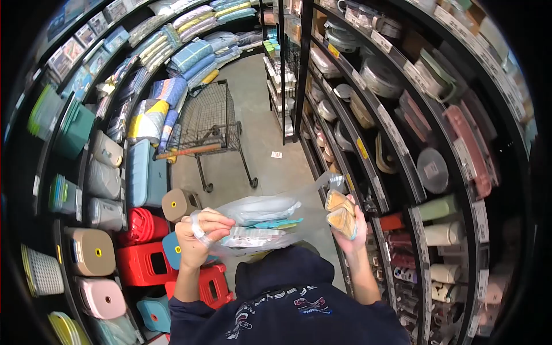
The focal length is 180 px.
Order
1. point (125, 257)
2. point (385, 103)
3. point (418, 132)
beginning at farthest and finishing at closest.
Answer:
point (125, 257) → point (385, 103) → point (418, 132)

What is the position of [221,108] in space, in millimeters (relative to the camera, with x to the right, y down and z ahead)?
(-518, -700, 1599)

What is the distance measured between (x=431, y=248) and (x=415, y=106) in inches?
17.84

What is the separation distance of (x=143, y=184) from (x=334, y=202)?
1.519m

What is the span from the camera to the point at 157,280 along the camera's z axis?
927 mm

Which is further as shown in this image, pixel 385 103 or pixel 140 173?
pixel 140 173

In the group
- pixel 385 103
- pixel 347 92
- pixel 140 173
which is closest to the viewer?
pixel 385 103

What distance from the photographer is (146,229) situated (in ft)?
3.690

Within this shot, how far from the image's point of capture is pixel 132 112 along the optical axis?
1.344 metres

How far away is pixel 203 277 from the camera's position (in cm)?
109.3

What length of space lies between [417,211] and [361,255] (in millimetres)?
259

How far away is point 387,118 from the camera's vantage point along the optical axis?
1.520ft

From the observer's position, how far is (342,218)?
0.335 m

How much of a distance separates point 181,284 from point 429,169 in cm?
65.9

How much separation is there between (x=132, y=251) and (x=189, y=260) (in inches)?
44.73

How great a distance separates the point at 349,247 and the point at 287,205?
301mm

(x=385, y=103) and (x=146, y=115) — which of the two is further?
(x=146, y=115)

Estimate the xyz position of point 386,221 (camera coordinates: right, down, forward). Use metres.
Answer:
(0.496, 0.183, 0.646)

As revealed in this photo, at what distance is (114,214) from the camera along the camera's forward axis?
89.2cm

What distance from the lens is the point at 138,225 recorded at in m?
1.077

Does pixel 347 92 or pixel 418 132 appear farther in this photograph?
pixel 347 92

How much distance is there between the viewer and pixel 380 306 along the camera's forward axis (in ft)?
1.001

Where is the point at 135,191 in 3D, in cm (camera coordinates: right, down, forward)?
(-121.6, 10.3, 121.1)
